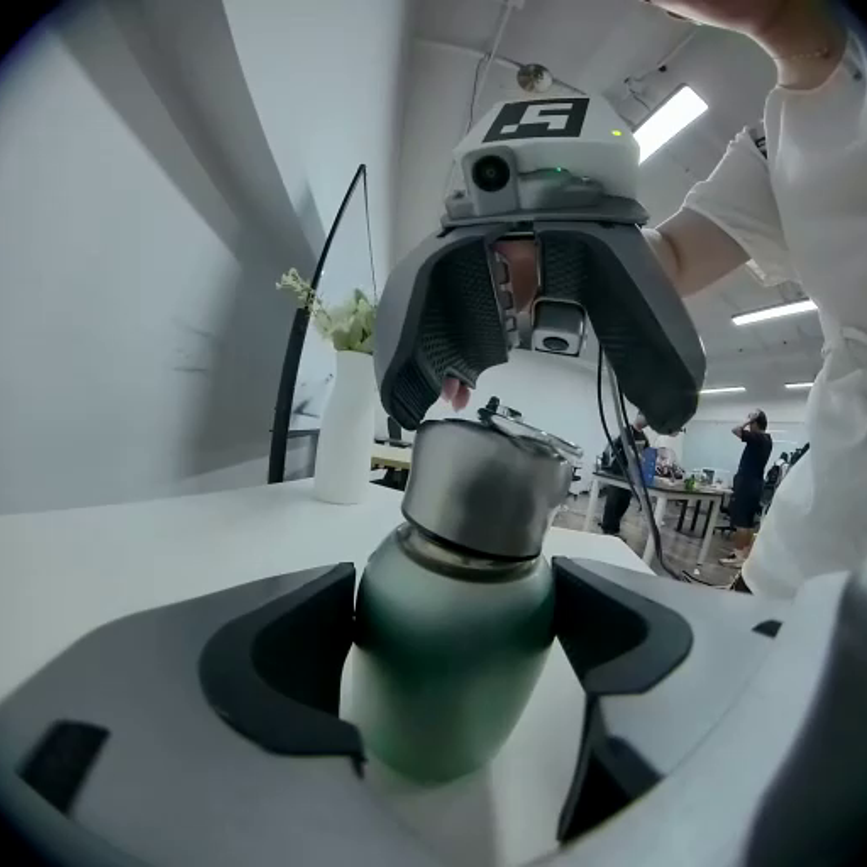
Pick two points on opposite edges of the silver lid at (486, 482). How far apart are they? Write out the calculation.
Actual span ≈ 3.9 cm
Opposite edges: (468, 550), (501, 429)
Span in pixels = √((501 - 468)² + (550 - 429)²) = 125 px
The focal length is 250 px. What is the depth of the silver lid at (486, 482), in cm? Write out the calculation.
Distance = focal length · actual span / span in pixels = 250 · 3.9 / 125 = 7.8 cm
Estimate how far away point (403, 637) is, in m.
0.073
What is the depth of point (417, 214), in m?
2.327
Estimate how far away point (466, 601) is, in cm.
7.3
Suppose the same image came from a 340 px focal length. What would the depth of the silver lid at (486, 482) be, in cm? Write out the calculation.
Distance = focal length · actual span / span in pixels = 340 · 3.9 / 125 = 10.6 cm
